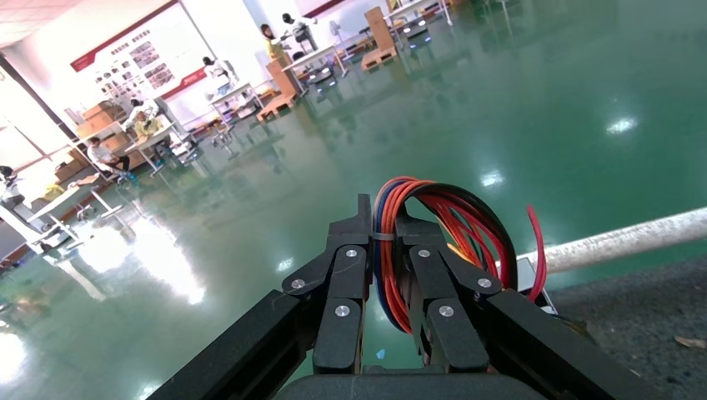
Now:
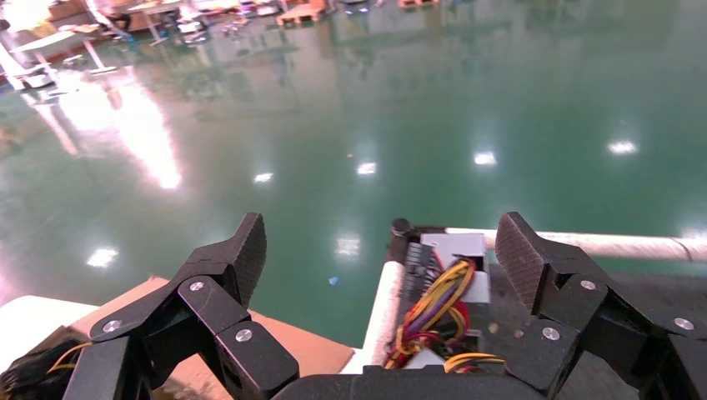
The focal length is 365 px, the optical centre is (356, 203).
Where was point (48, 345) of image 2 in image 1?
out of view
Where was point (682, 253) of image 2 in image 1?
out of view
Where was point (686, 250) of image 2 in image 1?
out of view
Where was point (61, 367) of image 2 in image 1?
out of view
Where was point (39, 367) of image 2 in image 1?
out of view
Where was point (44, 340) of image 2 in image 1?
out of view
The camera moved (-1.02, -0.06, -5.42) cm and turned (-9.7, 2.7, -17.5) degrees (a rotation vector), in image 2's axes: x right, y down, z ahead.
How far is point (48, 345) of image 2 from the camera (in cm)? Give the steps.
Match in image 1: out of view, so can't triangulate
Estimated depth: about 46.4 cm
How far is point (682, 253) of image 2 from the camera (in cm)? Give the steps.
Match in image 1: out of view, so can't triangulate
Estimated depth: about 41.9 cm
